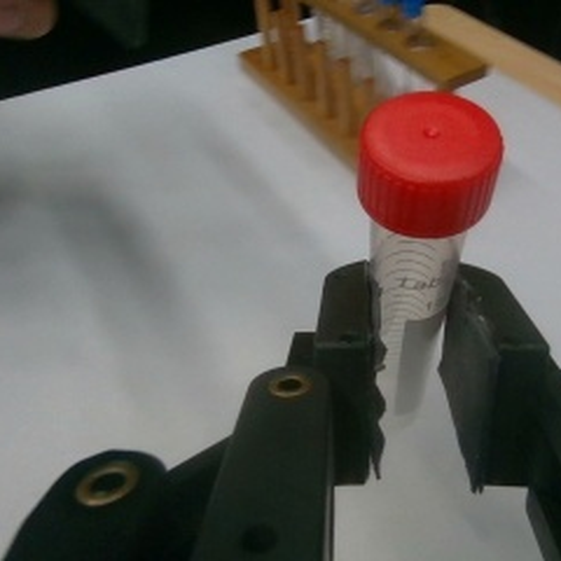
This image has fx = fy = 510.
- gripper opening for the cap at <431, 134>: 17 mm.
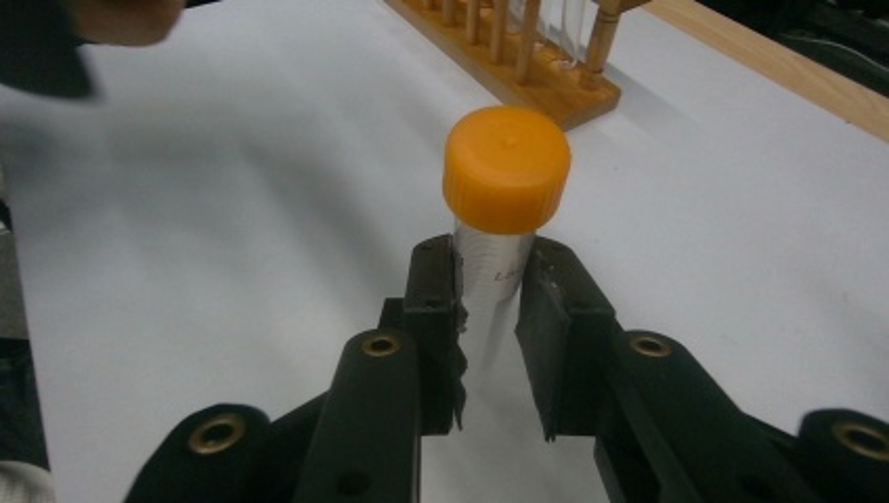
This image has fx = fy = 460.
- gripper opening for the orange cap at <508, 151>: 16 mm.
